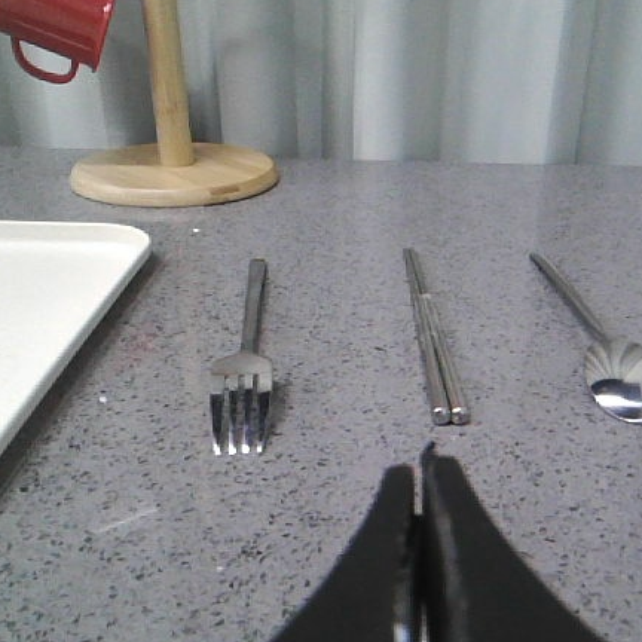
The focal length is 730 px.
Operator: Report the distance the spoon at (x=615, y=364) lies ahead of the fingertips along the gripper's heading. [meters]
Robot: ~0.192m
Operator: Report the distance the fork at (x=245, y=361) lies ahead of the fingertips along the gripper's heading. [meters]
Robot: ~0.173m
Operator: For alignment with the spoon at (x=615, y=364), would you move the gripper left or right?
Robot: right
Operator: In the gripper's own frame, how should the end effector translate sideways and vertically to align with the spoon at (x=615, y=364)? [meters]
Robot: 0.085m to the right, 0.060m down
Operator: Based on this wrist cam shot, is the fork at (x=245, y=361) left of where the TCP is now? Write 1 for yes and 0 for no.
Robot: 1
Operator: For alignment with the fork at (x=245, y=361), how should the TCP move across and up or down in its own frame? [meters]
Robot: 0.071m to the left, 0.051m down
